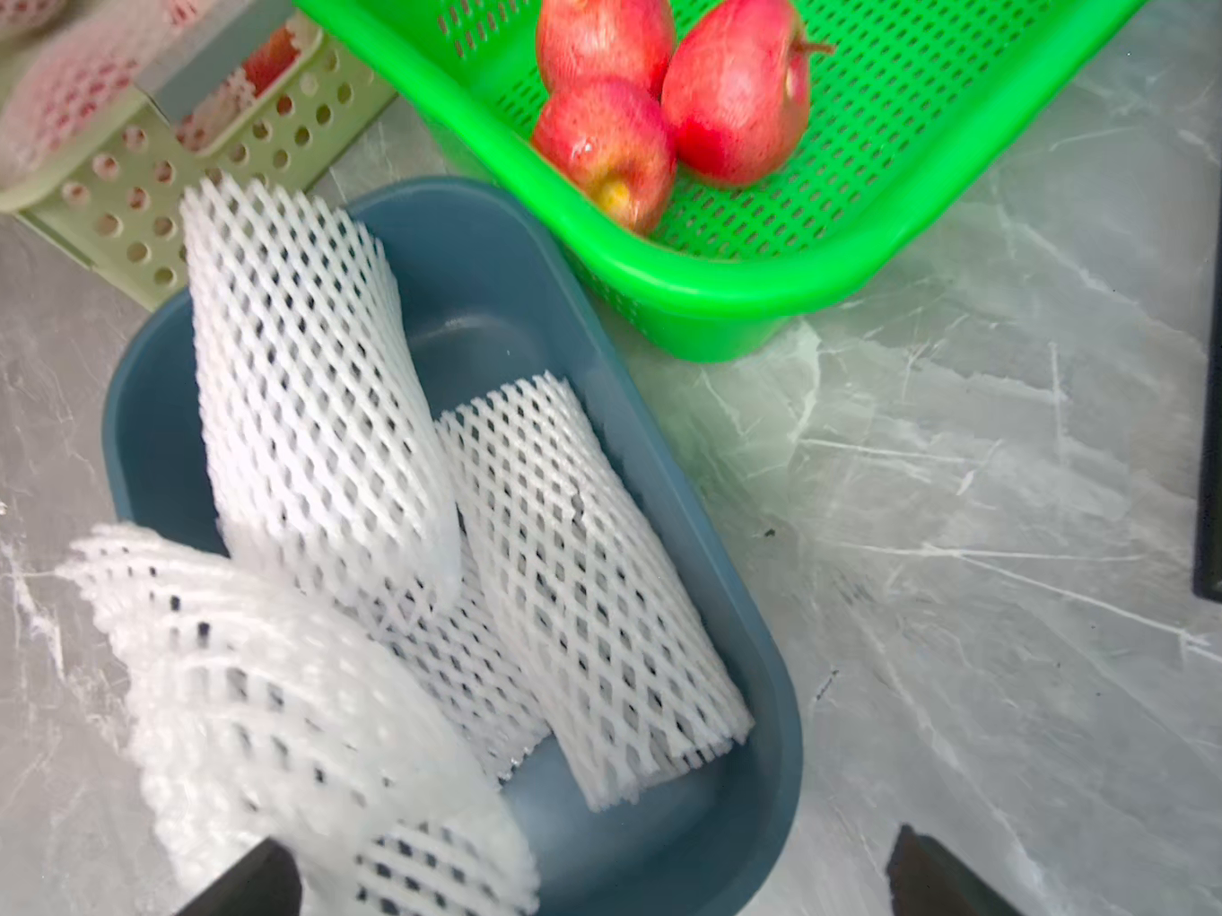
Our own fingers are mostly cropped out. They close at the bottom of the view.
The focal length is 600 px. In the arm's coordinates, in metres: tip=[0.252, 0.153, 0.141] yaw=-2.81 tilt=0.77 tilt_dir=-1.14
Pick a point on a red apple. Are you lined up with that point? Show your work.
Red apple: at (599, 136)
Where the gripper would land if lowered vertically: (626, 804)
Offset right in the image ≈ -0.007 m
Offset up in the image ≈ 0.218 m
Image right, in the arm's axes = (cos(yaw), sin(yaw)) = (cos(-2.81), sin(-2.81)) = (-0.946, -0.326)
Image up, in the arm's axes = (-sin(yaw), cos(yaw)) = (0.326, -0.946)
Move = offset right × image right + offset up × image up = -0.007 × (-0.946, -0.326) + 0.218 × (0.326, -0.946) = (0.078, -0.204) m
Target = tip + move = (0.252, 0.153) + (0.078, -0.204) = (0.330, -0.051) m
Distance to move = √(0.078² + (-0.204)²) = 0.218 m
Lined up (within 0.02 m)? 0.218 ≥ 0.02, so no
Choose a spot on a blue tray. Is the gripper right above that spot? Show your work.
Blue tray: at (653, 868)
Where the gripper would land if lowered vertically: (626, 804)
Offset right in the image ≈ 0.007 m
Offset up in the image ≈ -0.022 m
Image right, in the arm's axes = (cos(yaw), sin(yaw)) = (cos(-2.81), sin(-2.81)) = (-0.946, -0.326)
Image up, in the arm's axes = (-sin(yaw), cos(yaw)) = (0.326, -0.946)
Move = offset right × image right + offset up × image up = 0.007 × (-0.946, -0.326) + (-0.022) × (0.326, -0.946) = (-0.014, 0.019) m
Target = tip + move = (0.252, 0.153) + (-0.014, 0.019) = (0.238, 0.172) m
Distance to move = √((-0.014)² + 0.019²) = 0.024 m
Lined up (within 0.02 m)? 0.024 ≥ 0.02, so no
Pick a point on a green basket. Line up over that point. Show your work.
Green basket: at (940, 76)
Where the gripper would land if lowered vertically: (626, 804)
Offset right in the image ≈ 0.150 m
Offset up in the image ≈ 0.297 m
Image right, in the arm's axes = (cos(yaw), sin(yaw)) = (cos(-2.81), sin(-2.81)) = (-0.946, -0.326)
Image up, in the arm's axes = (-sin(yaw), cos(yaw)) = (0.326, -0.946)
Move = offset right × image right + offset up × image up = 0.150 × (-0.946, -0.326) + 0.297 × (0.326, -0.946) = (-0.045, -0.330) m
Target = tip + move = (0.252, 0.153) + (-0.045, -0.330) = (0.207, -0.177) m
Distance to move = √((-0.045)² + (-0.330)²) = 0.333 m
Already lined up (within 0.02 m)? 0.333 ≥ 0.02, so no
